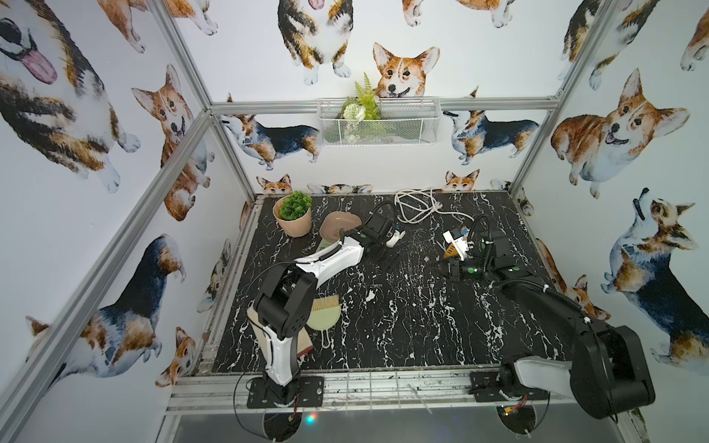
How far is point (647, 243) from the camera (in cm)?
68.3
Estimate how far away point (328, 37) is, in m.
0.800
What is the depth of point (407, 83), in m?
0.915
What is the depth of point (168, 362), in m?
0.755
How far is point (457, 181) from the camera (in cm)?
124.9
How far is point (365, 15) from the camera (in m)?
0.770
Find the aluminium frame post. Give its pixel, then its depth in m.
(600, 10), 0.760 m
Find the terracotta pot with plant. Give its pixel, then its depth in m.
(293, 212), 1.021 m
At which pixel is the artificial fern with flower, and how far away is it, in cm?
(362, 109), 82.9 cm
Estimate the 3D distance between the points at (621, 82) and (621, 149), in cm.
17.7
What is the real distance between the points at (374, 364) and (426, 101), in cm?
85.5
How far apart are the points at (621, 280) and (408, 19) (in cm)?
93.1
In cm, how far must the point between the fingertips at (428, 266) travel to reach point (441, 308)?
18.4
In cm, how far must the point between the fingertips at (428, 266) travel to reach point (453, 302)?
20.1
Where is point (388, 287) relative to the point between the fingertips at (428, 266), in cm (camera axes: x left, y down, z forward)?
11.1, 9.7, 13.8
